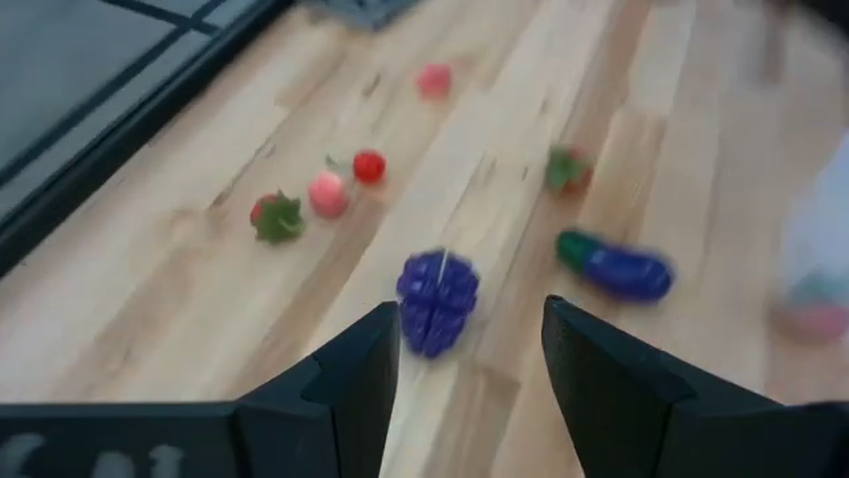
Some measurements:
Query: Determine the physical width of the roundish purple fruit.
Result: Roughly 4.4 cm.
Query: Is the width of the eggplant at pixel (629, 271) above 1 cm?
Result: Yes.
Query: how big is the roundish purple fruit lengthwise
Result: Roughly 6.2 cm.
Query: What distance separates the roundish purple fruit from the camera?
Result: Roughly 24.7 cm.
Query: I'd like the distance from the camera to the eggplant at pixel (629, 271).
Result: Roughly 26.4 cm.
